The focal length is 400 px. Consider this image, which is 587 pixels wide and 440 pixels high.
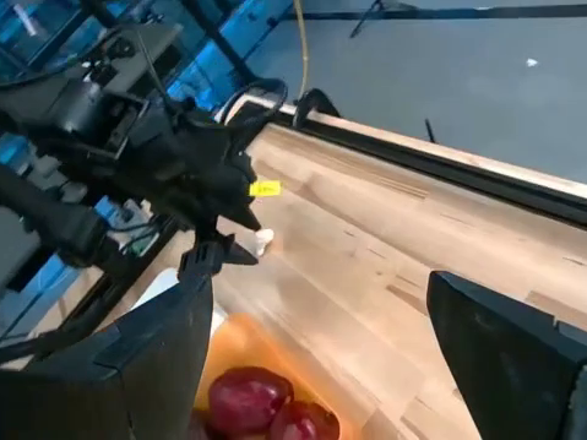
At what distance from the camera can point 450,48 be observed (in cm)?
188.3

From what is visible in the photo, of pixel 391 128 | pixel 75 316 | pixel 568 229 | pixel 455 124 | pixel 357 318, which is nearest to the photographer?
pixel 568 229

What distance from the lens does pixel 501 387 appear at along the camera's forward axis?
7.6 cm

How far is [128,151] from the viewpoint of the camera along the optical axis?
0.362 m

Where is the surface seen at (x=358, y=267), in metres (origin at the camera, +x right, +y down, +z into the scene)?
(0.075, 0.055, 0.457)

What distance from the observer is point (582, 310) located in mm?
316

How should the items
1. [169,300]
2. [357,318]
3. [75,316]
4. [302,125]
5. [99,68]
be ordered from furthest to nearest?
[99,68] → [75,316] → [302,125] → [357,318] → [169,300]

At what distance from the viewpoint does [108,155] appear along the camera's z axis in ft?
1.156

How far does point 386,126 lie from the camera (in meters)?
1.828

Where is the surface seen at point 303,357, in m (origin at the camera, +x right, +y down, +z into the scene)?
(0.011, 0.150, 0.433)

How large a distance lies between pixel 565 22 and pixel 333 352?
182.5 cm

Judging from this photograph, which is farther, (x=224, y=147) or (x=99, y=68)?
(x=99, y=68)

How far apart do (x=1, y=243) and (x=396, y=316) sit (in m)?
1.045

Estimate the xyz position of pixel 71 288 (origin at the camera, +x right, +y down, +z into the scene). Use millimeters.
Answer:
(-457, 141, 814)

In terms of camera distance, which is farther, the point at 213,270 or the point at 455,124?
the point at 455,124

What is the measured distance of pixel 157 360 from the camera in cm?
7.0

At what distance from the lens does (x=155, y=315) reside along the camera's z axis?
77mm

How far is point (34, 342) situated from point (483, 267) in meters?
0.672

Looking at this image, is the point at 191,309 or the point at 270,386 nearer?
the point at 191,309

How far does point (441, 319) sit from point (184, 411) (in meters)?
0.064

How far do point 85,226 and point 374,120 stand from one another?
1556 millimetres

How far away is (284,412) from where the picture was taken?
0.346 metres

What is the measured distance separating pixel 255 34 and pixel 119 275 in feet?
9.668
